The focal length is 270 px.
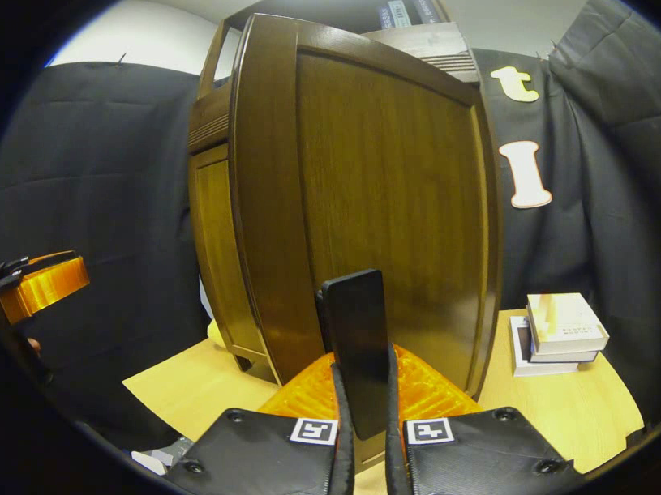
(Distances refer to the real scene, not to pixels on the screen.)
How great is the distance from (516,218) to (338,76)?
96.5cm

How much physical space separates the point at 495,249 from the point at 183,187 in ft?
4.228

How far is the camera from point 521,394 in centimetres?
35.2

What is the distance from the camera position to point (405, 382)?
0.101m

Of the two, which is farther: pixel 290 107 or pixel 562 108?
pixel 562 108

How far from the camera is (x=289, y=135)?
0.466 ft

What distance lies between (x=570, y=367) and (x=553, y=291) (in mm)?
576

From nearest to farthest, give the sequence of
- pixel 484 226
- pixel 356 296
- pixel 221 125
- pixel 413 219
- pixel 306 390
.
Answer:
pixel 306 390, pixel 356 296, pixel 413 219, pixel 484 226, pixel 221 125

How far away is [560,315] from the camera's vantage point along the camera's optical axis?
427 mm

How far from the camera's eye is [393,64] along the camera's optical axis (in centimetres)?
17.2

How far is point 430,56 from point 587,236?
980mm

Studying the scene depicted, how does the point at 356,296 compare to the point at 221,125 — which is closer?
the point at 356,296

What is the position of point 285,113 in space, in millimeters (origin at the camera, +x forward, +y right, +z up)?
(137, -31, 91)

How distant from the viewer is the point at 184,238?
110.9 centimetres

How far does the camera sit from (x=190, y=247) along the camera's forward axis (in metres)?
1.123

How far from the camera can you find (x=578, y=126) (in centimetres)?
57.9

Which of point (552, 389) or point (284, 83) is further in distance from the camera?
point (552, 389)

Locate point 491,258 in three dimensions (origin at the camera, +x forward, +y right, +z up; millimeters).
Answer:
(278, 197, -18)

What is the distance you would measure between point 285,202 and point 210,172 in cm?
39.7

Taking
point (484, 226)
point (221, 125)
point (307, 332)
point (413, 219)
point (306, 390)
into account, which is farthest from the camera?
point (221, 125)

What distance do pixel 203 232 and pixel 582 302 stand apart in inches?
37.18

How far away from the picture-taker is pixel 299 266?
15.7 cm

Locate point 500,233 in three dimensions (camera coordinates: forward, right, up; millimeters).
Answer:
(273, 208, 18)
